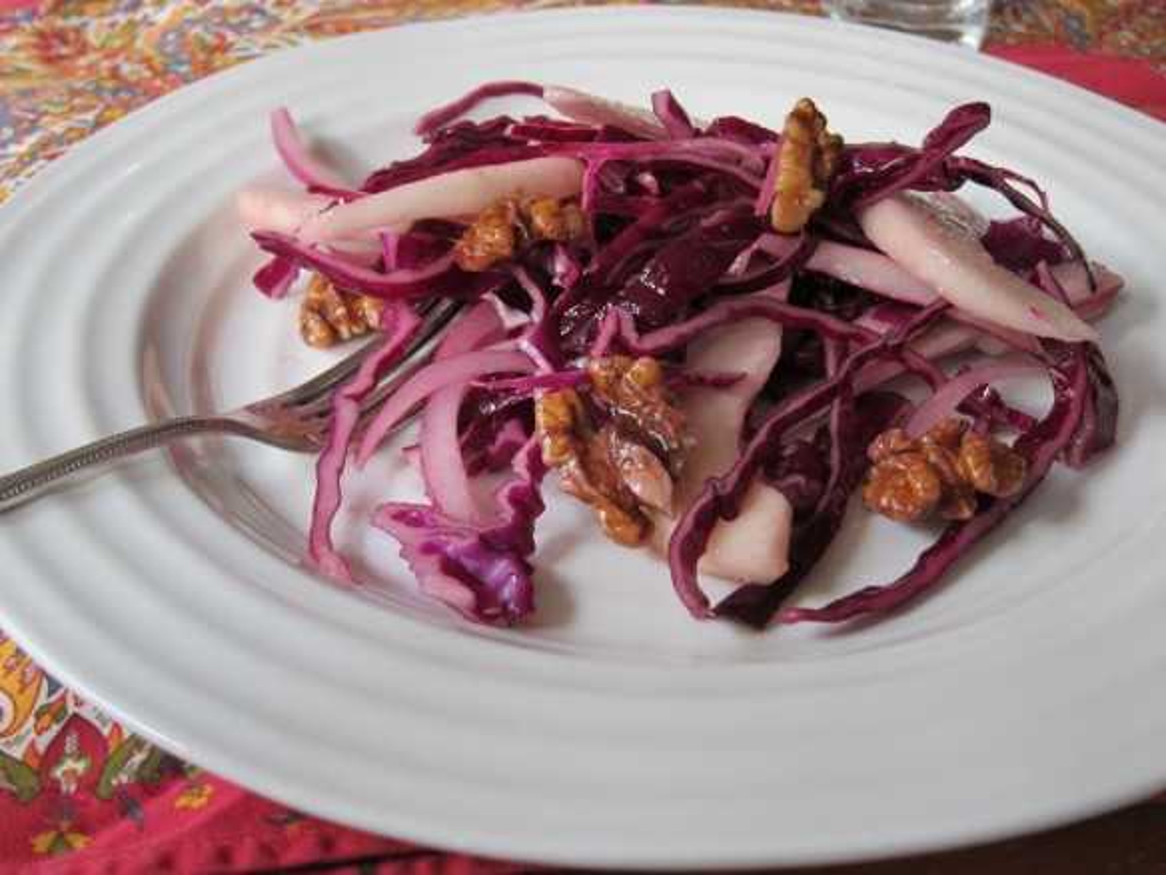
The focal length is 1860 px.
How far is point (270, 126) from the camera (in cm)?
42.6
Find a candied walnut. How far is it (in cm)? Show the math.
Position in the image: (615, 446)
Opposite edges: (603, 360), (629, 546)
Size in pixels = sqrt((629 - 603)^2 + (546 - 360)^2) = 188 px
True size ≈ 3.3 cm
Depth = focal length * true size / size in pixels = 1860 * 3.3 / 188 = 32.6 cm
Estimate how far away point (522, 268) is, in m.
0.35
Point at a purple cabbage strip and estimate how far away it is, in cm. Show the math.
Position in the image: (1039, 450)
Opposite edges: (783, 622), (1107, 378)
Size in pixels = sqrt((1107 - 783)^2 + (622 - 378)^2) = 406 px
True size ≈ 7.2 cm
Depth = focal length * true size / size in pixels = 1860 * 7.2 / 406 = 33.0 cm
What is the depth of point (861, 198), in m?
0.35
